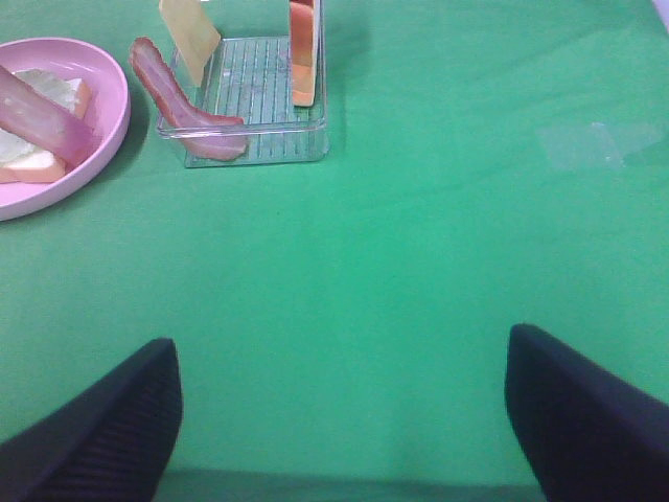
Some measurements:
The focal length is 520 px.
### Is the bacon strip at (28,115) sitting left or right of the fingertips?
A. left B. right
A. left

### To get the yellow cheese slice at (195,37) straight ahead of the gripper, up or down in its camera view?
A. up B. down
A. up

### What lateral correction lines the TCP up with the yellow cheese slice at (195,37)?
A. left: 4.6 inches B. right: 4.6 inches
A. left: 4.6 inches

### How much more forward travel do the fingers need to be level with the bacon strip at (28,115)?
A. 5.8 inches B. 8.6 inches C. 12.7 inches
C. 12.7 inches

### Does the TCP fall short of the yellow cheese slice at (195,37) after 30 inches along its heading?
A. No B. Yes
A. No

